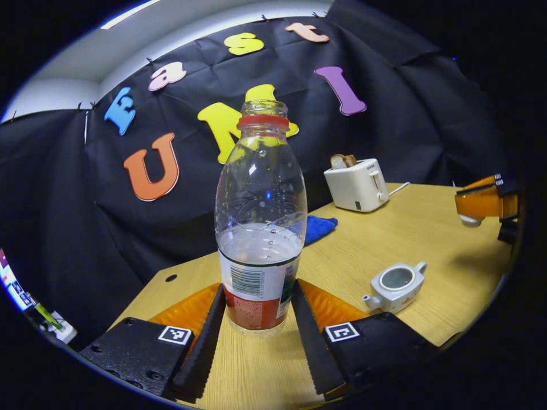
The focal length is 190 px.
Estimate how far pixel (168, 238) lies from pixel (258, 94) in the physical scene. Measure in cm.
Answer:
79.7
Measure how far pixel (175, 180) and pixel (211, 110) are from each other. Measure in cm.
Answer:
36.2
Is pixel (217, 183) in front of pixel (371, 323), as seen from the camera?
Answer:
No.
